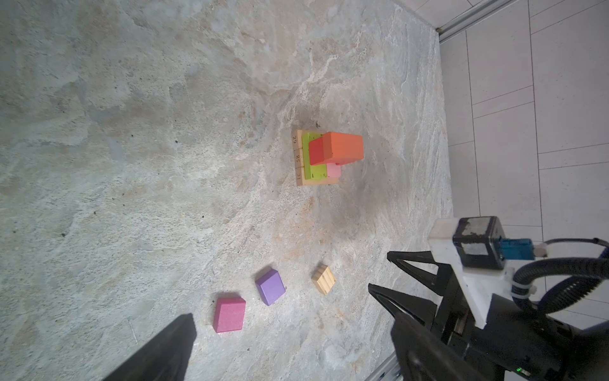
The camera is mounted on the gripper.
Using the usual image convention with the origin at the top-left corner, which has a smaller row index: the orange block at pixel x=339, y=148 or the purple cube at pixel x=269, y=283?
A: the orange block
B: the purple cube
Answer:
A
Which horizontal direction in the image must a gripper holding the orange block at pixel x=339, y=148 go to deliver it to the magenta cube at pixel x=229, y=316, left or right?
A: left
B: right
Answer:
A
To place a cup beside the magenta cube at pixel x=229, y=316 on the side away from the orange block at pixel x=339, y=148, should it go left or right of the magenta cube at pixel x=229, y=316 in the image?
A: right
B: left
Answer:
B
